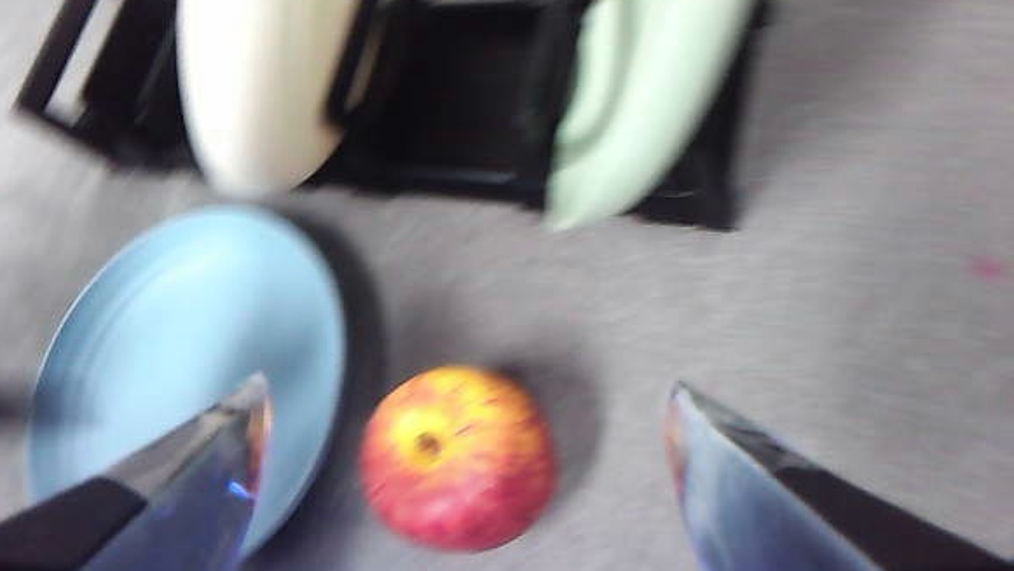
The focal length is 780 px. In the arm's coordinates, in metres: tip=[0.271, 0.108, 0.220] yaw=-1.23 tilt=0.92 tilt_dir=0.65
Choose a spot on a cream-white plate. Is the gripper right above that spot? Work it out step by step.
Cream-white plate: pixel (273, 2)
Spot straight below the gripper: (666, 557)
Error right in the picture ≈ -0.096 m
Error up in the picture ≈ 0.173 m
Picture right, in the arm's axes = (cos(yaw), sin(yaw)) = (cos(-1.23), sin(-1.23)) = (0.334, -0.942)
Picture up, in the arm's axes = (-sin(yaw), cos(yaw)) = (0.942, 0.334)
Move = error right × picture right + error up × picture up = -0.096 × (0.334, -0.942) + 0.173 × (0.942, 0.334) = (0.131, 0.148) m
New position = tip + move = (0.271, 0.108) + (0.131, 0.148) = (0.402, 0.256) m
Distance to move = √(0.131² + 0.148²) = 0.198 m
Lined up (within 0.02 m)? 0.198 ≥ 0.02, so no
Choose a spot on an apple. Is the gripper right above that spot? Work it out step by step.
Apple: pixel (459, 458)
Spot straight below the gripper: (666, 557)
Error right in the picture ≈ -0.059 m
Error up in the picture ≈ 0.027 m
Picture right, in the arm's axes = (cos(yaw), sin(yaw)) = (cos(-1.23), sin(-1.23)) = (0.334, -0.942)
Picture up, in the arm's axes = (-sin(yaw), cos(yaw)) = (0.942, 0.334)
Move = error right × picture right + error up × picture up = -0.059 × (0.334, -0.942) + 0.027 × (0.942, 0.334) = (0.006, 0.065) m
New position = tip + move = (0.271, 0.108) + (0.006, 0.065) = (0.277, 0.173) m
Distance to move = √(0.006² + 0.065²) = 0.065 m
Lined up (within 0.02 m)? 0.065 ≥ 0.02, so no
